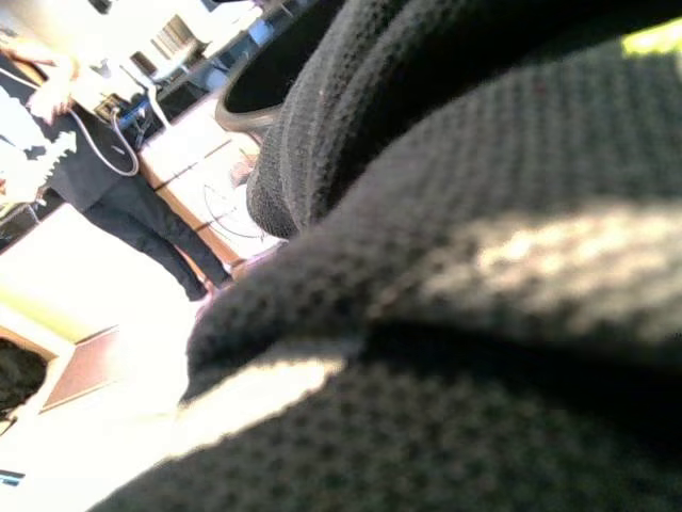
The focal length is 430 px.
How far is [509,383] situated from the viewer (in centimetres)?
5.8

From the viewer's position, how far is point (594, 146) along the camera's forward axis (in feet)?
0.200

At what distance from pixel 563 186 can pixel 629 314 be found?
19mm

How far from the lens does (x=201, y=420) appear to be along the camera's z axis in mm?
66

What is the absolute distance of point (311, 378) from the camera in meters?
0.063

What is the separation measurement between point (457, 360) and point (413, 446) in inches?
0.53

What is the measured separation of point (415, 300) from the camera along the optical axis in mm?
61

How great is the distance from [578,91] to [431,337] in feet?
0.135

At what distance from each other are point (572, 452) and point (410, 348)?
0.024 metres

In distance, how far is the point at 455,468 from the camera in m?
0.055

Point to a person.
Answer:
(116,182)

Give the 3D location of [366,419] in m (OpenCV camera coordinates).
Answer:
(0.004, 0.024, 0.061)

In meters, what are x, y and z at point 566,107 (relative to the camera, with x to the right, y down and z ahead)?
(0.032, -0.020, 0.061)

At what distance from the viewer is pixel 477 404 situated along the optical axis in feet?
0.190

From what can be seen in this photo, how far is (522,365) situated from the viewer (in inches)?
2.31
